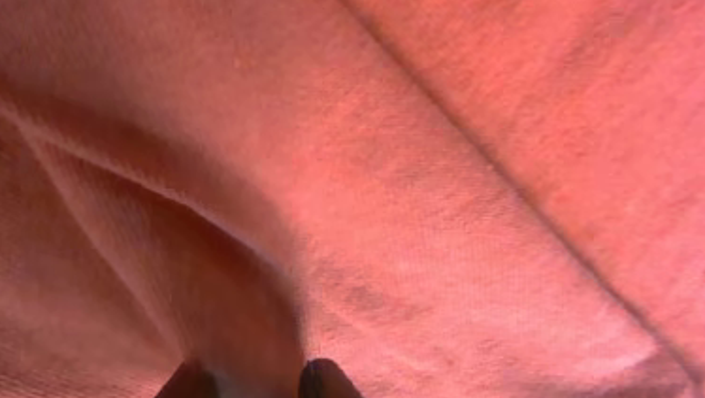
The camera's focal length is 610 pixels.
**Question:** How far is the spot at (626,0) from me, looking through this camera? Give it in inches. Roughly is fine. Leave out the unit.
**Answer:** 4

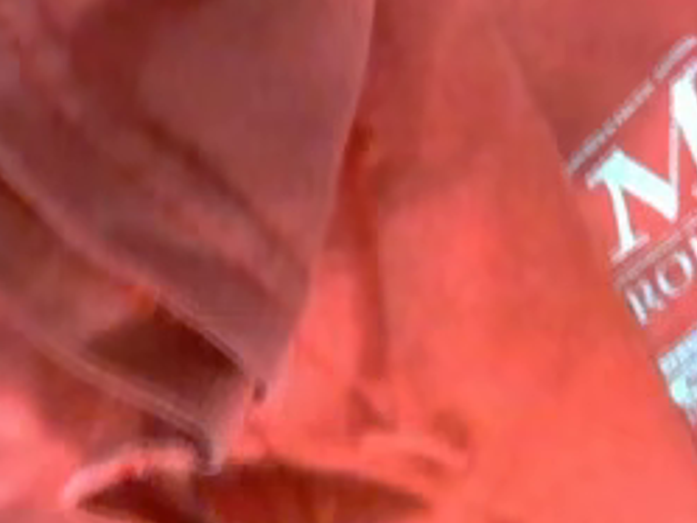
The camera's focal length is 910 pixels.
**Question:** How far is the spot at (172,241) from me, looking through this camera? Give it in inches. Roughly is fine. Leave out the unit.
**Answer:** 4

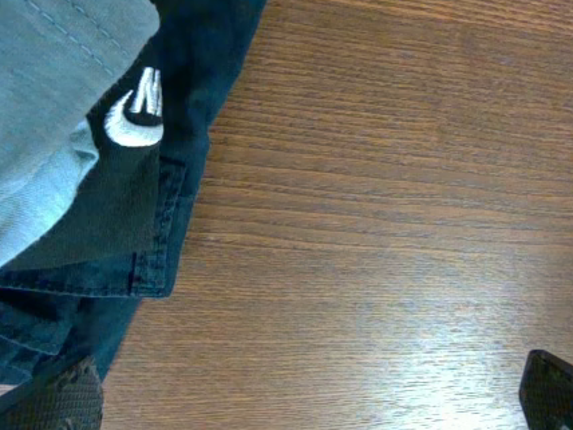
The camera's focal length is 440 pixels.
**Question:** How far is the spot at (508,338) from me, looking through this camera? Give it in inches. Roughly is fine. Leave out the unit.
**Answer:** 9

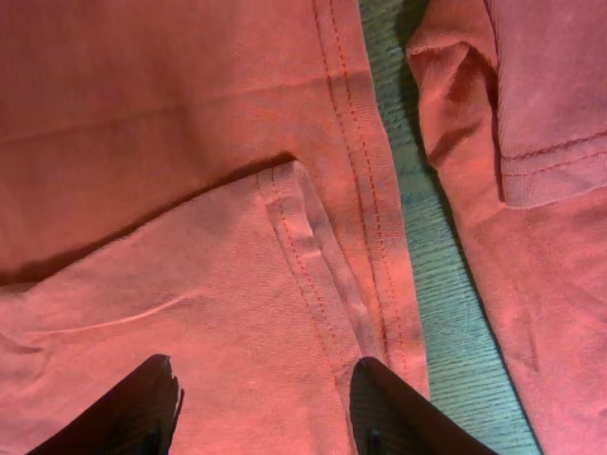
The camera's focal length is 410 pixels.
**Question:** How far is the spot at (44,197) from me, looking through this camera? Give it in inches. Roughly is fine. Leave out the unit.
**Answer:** 7

